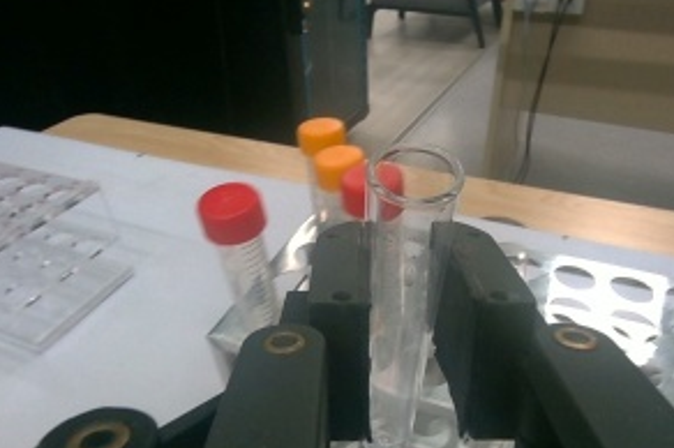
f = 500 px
<question>Once the photo is flipped left to right, which side of the frame holds the red cap at pixel (x=229, y=206), right or left?</question>
<answer>right</answer>
<question>Which of the orange cap at pixel (x=321, y=132) or the red cap at pixel (x=229, y=206) has the larger y coordinate if y increases downward in the image?</question>
<answer>the red cap</answer>
<question>If this photo were printed as a transparency, would the red cap at pixel (x=229, y=206) appear on the right or left when viewed face-up?</question>
<answer>left</answer>
